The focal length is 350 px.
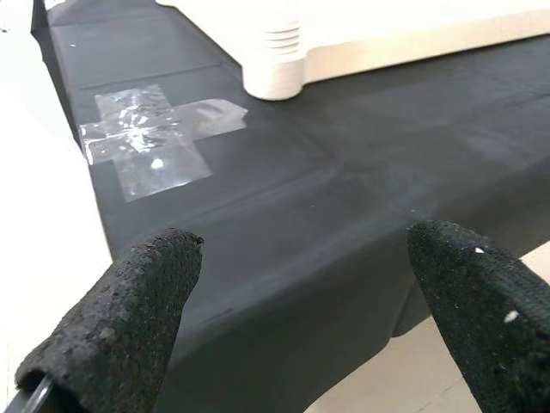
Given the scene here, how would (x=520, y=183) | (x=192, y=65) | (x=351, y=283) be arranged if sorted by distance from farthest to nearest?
(x=192, y=65), (x=520, y=183), (x=351, y=283)

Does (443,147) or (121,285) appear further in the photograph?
(443,147)

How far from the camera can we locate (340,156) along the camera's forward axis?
23.2 cm

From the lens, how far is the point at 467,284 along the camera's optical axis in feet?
0.241

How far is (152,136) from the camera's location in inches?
9.55

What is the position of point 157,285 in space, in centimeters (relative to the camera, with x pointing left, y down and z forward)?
(2.5, 1.6, 7.3)

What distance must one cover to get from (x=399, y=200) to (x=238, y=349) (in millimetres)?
120

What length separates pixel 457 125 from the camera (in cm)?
26.4

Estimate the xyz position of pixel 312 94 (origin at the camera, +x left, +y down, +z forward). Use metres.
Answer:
(-0.028, -0.094, 0.290)

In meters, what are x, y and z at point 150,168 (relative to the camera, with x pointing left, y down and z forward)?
(0.080, -0.024, 0.218)

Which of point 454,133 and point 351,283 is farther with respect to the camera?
point 454,133

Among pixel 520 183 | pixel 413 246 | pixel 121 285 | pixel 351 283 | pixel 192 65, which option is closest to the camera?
pixel 121 285

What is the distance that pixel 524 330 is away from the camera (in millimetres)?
58

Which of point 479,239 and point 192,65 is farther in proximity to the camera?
point 192,65

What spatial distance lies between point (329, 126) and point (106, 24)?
0.340m

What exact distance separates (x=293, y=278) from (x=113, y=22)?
428 millimetres

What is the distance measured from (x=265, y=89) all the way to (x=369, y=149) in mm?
95

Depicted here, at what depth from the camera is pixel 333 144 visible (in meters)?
0.241

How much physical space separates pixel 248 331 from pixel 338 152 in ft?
0.436

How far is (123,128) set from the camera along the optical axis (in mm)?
249

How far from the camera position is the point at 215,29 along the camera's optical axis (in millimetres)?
371

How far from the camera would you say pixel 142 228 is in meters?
0.183

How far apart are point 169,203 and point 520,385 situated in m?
0.174
